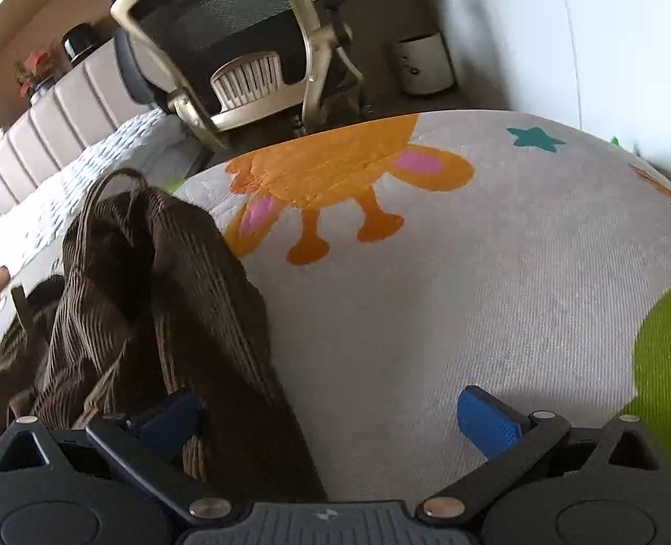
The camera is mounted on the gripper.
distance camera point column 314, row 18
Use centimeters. Approximately 82.1 cm.
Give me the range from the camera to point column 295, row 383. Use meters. Approximately 0.182 m.
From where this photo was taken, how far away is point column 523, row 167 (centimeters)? Close to 23.2 cm.
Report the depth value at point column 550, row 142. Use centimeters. 24.9 cm from the camera.
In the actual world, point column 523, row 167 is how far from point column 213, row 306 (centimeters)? About 20.7 cm.
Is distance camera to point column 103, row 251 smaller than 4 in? no
